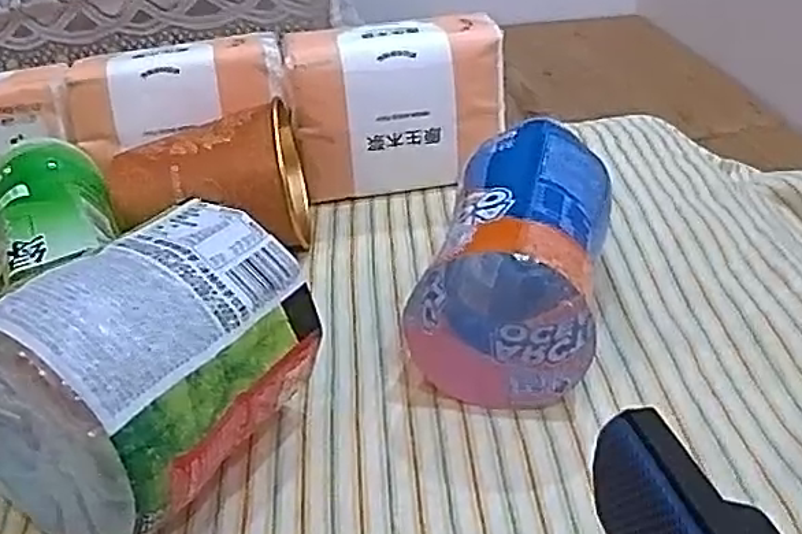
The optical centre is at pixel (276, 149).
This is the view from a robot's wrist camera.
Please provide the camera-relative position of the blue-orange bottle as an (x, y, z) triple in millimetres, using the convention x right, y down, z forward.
[73, 48, 279]

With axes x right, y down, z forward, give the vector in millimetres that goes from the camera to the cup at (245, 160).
[-16, -9, 385]

